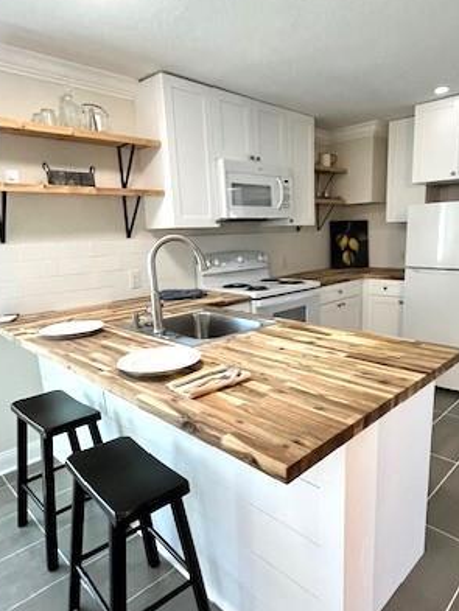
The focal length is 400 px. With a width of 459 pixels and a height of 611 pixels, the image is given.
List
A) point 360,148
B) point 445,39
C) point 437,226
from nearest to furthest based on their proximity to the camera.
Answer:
point 445,39, point 437,226, point 360,148

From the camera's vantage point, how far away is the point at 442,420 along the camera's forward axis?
267 centimetres

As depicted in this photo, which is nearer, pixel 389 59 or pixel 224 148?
pixel 389 59

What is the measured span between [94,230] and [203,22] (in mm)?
1352

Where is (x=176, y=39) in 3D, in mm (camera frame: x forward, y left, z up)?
(2235, 255, 1383)

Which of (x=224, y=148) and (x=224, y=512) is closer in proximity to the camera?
(x=224, y=512)

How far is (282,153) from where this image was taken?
11.3 ft

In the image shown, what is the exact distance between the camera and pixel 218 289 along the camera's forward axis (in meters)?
3.19

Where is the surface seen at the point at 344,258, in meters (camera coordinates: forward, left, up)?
(4.38, -1.30, 0.51)

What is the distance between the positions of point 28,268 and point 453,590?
2.63m

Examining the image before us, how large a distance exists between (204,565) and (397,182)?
137 inches

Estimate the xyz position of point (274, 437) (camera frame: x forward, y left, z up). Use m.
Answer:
(0.85, -0.10, -0.29)

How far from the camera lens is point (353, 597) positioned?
1.02m

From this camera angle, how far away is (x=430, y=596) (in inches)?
55.0

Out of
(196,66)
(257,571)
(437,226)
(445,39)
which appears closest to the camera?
(257,571)

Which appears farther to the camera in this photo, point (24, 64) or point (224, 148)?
point (224, 148)

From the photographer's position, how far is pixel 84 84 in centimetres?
265

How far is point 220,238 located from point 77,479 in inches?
95.2

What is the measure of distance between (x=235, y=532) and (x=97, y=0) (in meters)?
2.20

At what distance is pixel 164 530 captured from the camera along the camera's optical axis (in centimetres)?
173

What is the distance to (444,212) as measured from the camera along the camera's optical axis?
301 cm

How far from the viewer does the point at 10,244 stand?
2.45m

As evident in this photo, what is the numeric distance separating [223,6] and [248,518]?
6.97 feet
